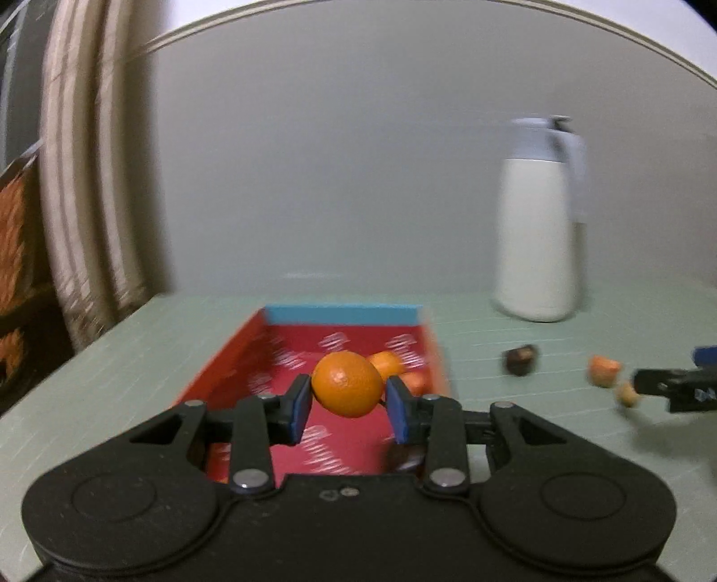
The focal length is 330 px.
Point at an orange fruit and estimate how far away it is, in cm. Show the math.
Pixel: (347, 384)
Opposite edges: (314, 368), (379, 400)
Size in the image = sqrt((379 - 314)**2 + (400 - 368)**2) = 72 px
Physical size ~ 3.2 cm
Distance from the camera = focal length * physical size / size in the image = 330 * 3.2 / 72 = 14.7 cm
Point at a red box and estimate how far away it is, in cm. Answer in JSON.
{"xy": [282, 342], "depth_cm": 35.0}
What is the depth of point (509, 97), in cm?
42.4
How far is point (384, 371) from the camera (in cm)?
27.9
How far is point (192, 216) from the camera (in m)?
0.565
